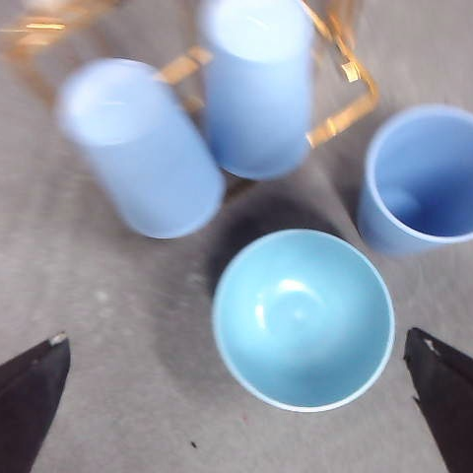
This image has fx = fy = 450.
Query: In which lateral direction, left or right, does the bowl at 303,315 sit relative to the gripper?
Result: right
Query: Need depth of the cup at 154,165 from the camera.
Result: 26.6 cm
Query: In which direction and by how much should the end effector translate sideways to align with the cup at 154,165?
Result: left 5.1 cm
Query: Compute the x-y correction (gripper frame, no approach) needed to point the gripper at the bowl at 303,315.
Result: right 4.8 cm, down 10.7 cm
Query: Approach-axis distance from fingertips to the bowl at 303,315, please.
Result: 19.8 cm
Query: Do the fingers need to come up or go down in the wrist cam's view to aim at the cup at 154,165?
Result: up
